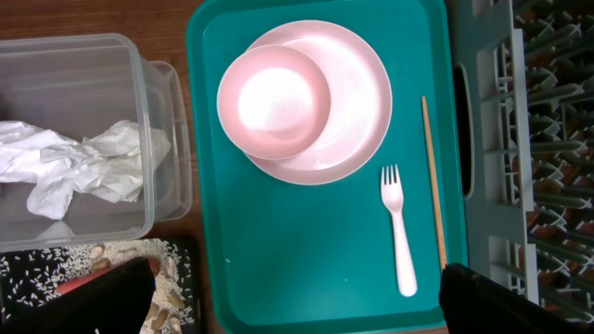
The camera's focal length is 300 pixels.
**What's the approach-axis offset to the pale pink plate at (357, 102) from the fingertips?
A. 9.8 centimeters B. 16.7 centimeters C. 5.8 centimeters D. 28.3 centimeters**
D

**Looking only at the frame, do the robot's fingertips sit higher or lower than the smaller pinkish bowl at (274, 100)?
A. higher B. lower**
B

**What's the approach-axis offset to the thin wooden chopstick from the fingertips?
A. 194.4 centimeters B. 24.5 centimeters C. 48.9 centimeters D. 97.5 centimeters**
B

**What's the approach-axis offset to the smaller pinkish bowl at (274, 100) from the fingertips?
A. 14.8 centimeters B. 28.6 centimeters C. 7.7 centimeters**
B

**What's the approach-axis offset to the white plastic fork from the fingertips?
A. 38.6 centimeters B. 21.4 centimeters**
B

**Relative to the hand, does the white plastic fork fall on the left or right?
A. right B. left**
A

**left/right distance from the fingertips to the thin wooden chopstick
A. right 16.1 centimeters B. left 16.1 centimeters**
A

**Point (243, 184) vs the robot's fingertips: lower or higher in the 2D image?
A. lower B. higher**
B

